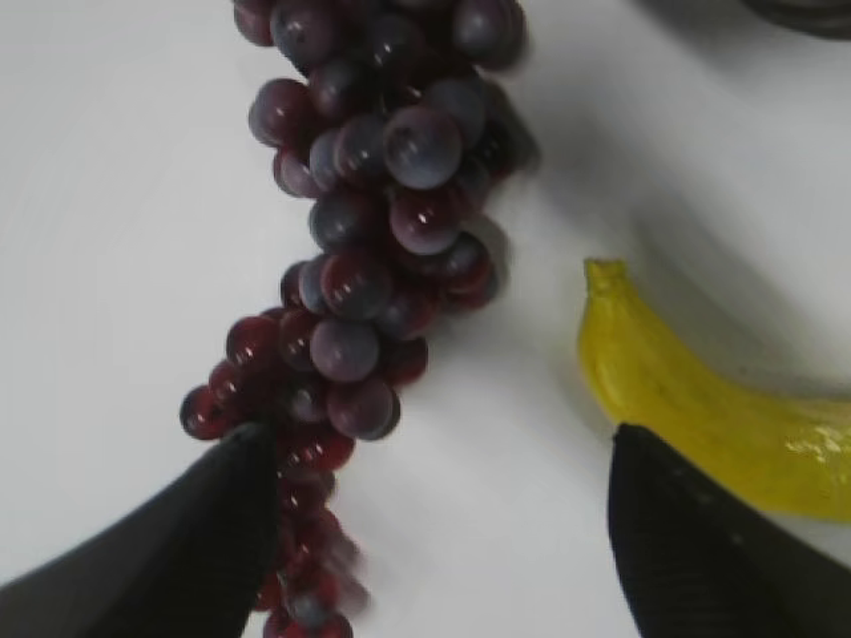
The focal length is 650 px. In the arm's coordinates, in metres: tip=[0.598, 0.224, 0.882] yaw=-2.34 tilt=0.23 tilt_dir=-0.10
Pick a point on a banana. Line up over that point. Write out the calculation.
Banana: pixel (718, 399)
Spot straight below the gripper: (482, 335)
Error right in the picture ~ 0.072 m
Error up in the picture ~ -0.010 m
Picture right, in the arm's axes = (cos(yaw), sin(yaw)) = (cos(-2.34), sin(-2.34)) = (-0.696, -0.718)
Picture up, in the arm's axes = (-sin(yaw), cos(yaw)) = (0.718, -0.696)
Move = error right * picture right + error up * picture up = 0.072 * (-0.696, -0.718) + (-0.010) * (0.718, -0.696) = (-0.057, -0.045) m
Goal = tip + move = (0.598, 0.224) + (-0.057, -0.045) = (0.541, 0.179) m
Length of the move = sqrt((-0.057)**2 + (-0.045)**2) = 0.073 m
Lined up to begin with (within 0.02 m)? 0.073 >= 0.02, so no
